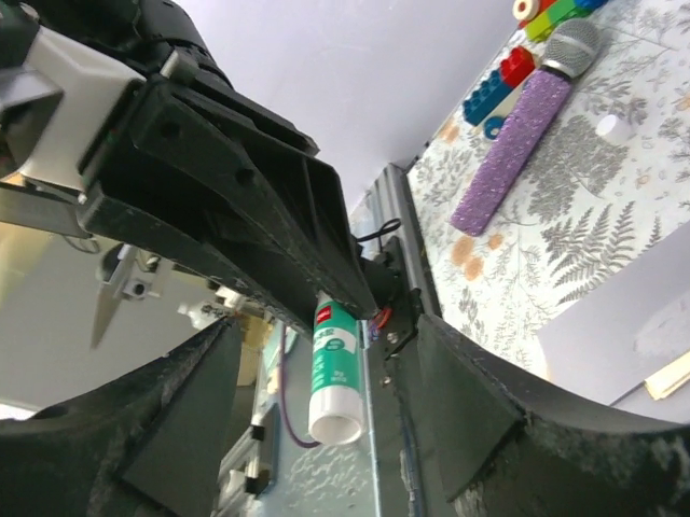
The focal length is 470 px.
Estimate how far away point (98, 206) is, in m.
0.182
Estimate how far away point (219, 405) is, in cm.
11.2
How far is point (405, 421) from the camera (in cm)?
52.3
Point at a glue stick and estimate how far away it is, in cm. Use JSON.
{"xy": [334, 409], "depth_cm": 16.1}
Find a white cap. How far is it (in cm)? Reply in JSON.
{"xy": [613, 129], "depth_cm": 39.0}
